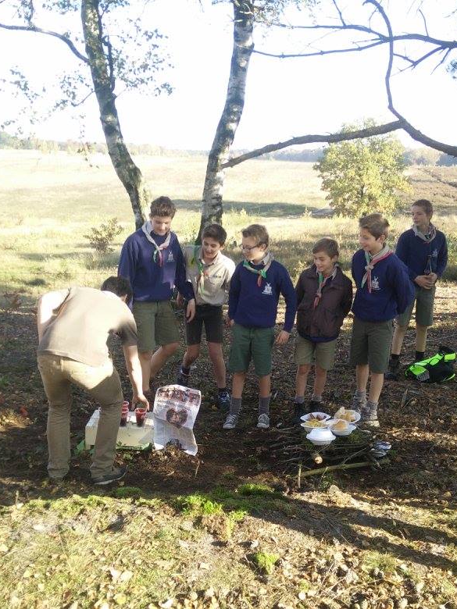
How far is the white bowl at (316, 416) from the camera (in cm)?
470.3
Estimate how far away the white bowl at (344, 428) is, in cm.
439.5
